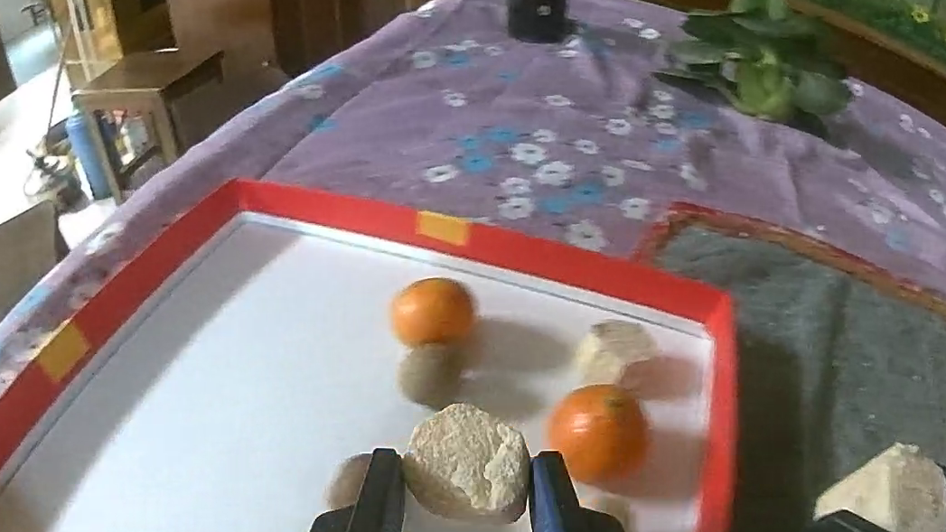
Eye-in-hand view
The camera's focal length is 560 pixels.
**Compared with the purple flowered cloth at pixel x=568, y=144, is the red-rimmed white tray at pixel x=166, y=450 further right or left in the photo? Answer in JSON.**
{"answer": "left"}

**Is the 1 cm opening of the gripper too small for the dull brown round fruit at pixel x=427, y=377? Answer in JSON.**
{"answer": true}

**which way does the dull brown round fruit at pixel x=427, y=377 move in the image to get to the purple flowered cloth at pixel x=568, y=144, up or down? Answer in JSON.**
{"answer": "up"}

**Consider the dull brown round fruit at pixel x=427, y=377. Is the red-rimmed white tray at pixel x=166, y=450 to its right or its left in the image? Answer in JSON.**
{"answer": "left"}

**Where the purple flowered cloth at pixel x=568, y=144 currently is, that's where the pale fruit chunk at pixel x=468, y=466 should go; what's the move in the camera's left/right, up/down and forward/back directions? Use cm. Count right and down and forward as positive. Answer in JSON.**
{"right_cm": 7.0, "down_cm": -15.8, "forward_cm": 24.3}

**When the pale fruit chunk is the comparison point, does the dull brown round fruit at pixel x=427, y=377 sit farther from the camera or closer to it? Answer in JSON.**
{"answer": "farther"}

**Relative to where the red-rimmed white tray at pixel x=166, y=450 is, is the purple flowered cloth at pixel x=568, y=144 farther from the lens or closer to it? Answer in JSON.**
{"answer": "farther"}

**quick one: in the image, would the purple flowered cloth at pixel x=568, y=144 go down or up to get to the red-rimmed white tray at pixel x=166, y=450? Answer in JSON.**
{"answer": "down"}

